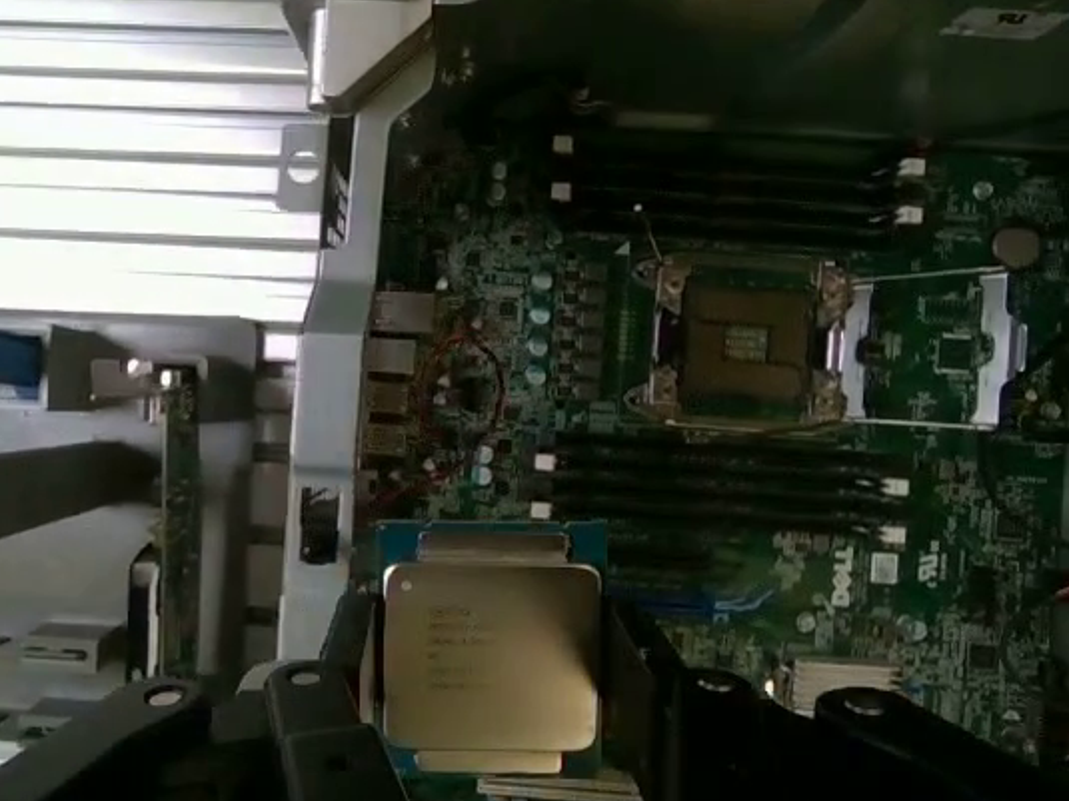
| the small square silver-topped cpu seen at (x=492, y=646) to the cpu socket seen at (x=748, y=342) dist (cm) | 25.5 |
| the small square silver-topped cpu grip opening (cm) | 3.7 |
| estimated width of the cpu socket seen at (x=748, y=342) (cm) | 8.1 |
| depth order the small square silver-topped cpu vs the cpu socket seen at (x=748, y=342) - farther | cpu socket |
